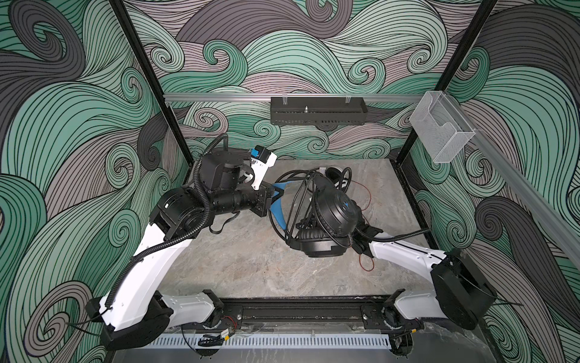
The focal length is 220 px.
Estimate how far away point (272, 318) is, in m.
0.759
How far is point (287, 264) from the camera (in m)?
0.872
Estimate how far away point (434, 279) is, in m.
0.441
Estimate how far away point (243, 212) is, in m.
1.030
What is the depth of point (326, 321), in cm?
74.2
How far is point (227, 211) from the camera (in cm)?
44.4
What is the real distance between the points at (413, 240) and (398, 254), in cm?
50.0
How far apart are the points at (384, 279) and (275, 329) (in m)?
0.441
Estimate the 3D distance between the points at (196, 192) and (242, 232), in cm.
58.8
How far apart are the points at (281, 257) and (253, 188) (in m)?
0.510
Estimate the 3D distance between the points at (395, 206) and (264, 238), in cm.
64.5
